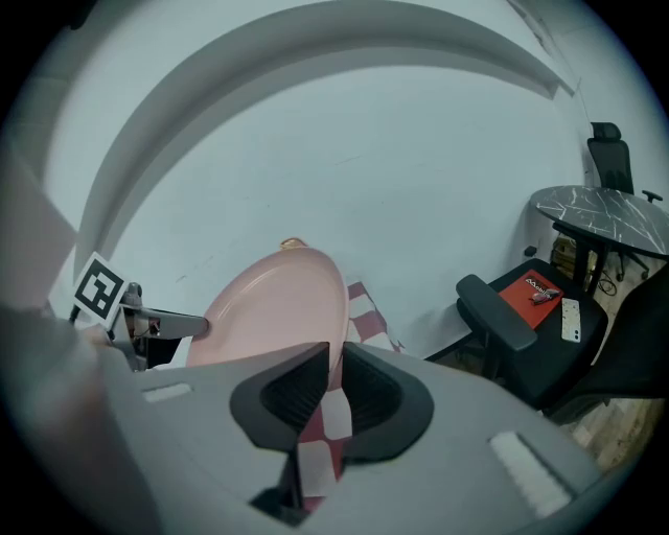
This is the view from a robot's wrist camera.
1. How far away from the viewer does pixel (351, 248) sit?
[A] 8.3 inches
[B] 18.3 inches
[B] 18.3 inches
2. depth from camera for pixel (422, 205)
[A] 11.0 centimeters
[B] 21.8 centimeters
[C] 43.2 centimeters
[C] 43.2 centimeters
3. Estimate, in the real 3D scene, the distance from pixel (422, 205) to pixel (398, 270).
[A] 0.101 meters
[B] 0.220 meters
[B] 0.220 meters
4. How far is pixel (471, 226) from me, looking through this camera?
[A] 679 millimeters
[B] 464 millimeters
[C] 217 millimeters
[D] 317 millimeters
[B] 464 millimeters
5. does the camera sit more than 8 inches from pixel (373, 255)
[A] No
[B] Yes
[B] Yes
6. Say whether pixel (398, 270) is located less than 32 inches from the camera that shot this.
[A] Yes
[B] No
[A] Yes
